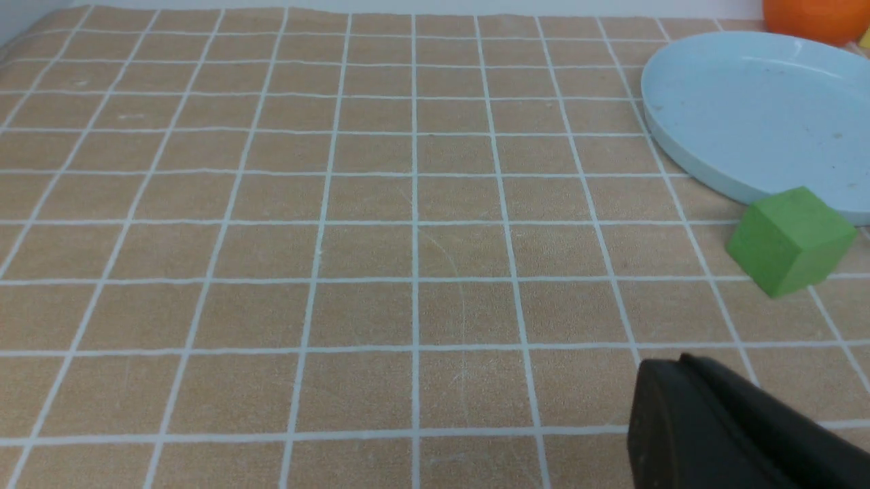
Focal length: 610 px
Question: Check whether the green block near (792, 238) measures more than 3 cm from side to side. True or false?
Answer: True.

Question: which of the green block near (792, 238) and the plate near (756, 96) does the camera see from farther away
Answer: The plate.

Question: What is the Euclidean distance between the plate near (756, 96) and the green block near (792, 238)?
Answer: 187 mm.

